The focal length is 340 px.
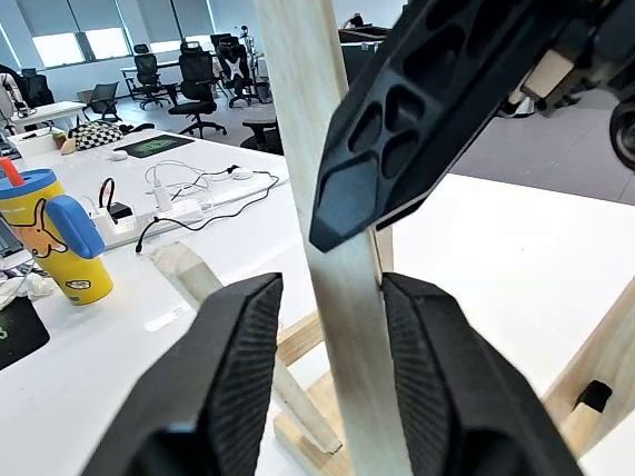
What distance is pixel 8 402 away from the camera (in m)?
0.41

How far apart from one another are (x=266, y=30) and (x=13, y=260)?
0.90 metres

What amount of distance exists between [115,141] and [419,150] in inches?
71.63

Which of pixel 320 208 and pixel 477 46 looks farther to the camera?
pixel 320 208

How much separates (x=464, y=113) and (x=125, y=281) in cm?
66.8

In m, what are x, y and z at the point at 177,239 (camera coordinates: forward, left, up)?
(0.725, 0.297, -0.005)

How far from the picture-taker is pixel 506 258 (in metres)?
0.52

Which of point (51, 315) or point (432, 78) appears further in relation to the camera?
point (51, 315)

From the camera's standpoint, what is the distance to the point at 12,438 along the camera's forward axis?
0.37m

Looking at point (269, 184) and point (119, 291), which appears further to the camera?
point (269, 184)

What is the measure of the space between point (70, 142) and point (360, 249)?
6.029 ft

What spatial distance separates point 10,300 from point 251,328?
0.75 m

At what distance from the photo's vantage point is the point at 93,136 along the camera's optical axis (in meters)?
1.54

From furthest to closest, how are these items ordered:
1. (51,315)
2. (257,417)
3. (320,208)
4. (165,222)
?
(165,222) > (51,315) > (320,208) > (257,417)

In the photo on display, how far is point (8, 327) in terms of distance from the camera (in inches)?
21.41

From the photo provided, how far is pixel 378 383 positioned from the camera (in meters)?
0.10

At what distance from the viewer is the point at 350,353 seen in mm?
103

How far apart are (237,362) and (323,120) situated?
7.2cm

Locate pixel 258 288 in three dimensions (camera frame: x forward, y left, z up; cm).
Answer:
(7.9, 1.4, -1.2)

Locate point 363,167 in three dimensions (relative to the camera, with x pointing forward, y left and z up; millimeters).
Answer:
(85, -11, 17)

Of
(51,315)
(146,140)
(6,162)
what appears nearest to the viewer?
(6,162)

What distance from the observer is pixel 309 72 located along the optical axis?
0.333ft

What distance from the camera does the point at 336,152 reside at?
0.285 ft
